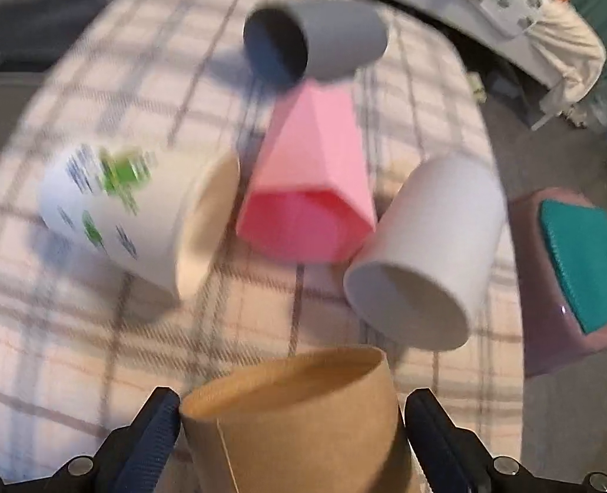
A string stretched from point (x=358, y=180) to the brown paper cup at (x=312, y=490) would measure 0.14 meters.
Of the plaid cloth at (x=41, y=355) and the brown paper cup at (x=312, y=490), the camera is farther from the plaid cloth.
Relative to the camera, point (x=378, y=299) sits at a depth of 0.18 meters.
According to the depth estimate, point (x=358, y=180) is 0.17 meters from the camera.
